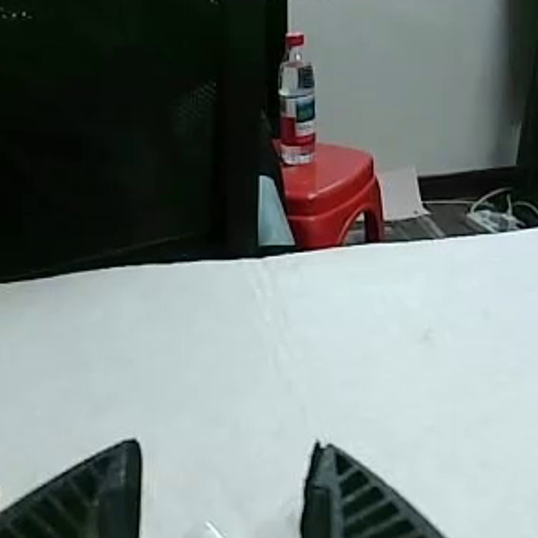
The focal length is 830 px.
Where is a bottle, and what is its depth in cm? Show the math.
Pixel: (295, 74)
Opposite edges: (294, 33), (299, 163)
Size in the image = √((299 − 294)² + (163 − 33)²) = 130 px
True size ≈ 20.5 cm
Distance = focal length × true size ÷ size in the image = 830 × 20.5 ÷ 130 = 130.9 cm
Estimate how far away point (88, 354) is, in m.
0.407
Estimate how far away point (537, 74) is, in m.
1.549
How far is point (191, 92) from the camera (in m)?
0.546
